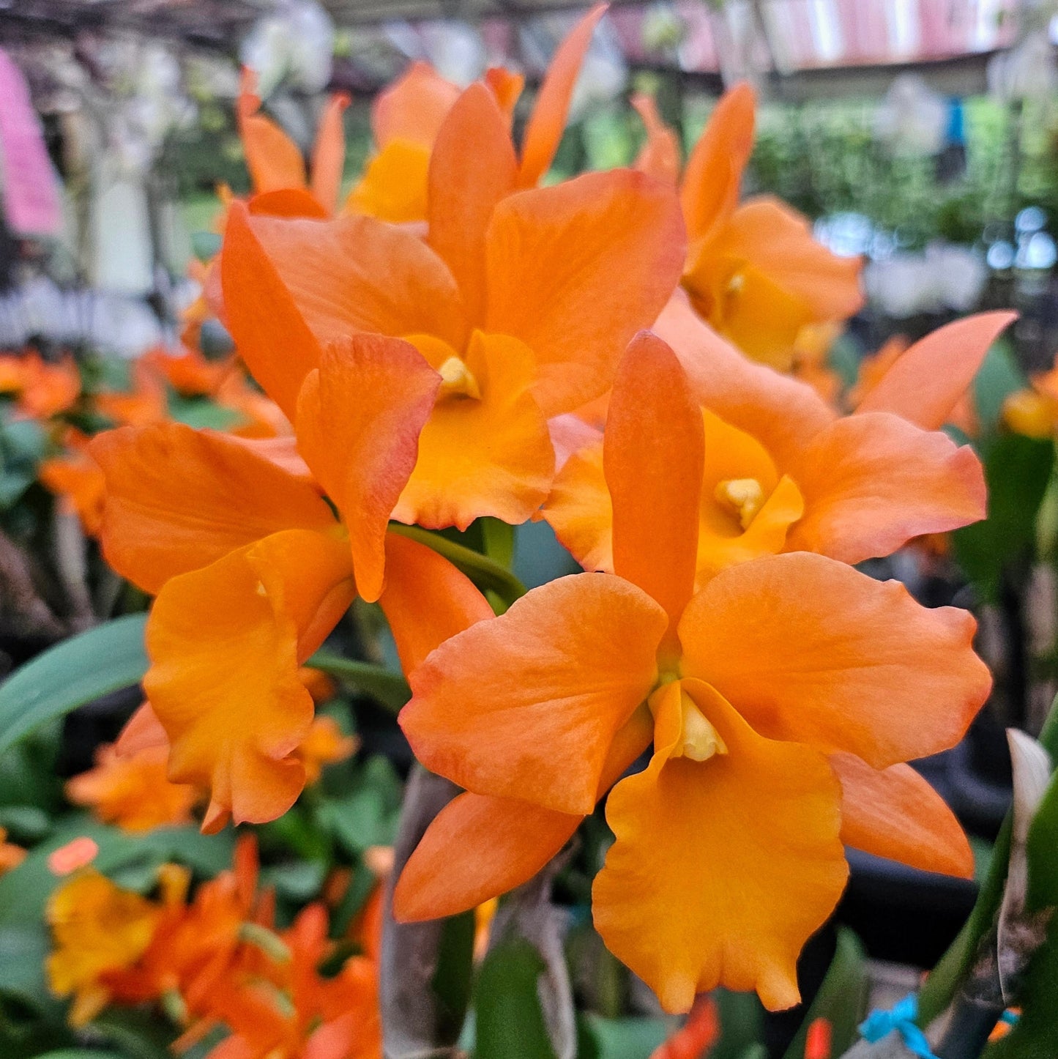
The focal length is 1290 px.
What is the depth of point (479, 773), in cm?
15.0
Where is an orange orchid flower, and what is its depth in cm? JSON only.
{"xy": [712, 710], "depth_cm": 16.8}
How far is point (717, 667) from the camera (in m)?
0.17
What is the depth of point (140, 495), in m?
0.17
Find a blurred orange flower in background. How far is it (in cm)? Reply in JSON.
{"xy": [747, 240], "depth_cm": 23.8}
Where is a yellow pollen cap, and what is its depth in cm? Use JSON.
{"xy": [697, 733], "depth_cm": 16.3}
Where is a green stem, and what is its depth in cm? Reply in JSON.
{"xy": [468, 562], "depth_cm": 18.1}
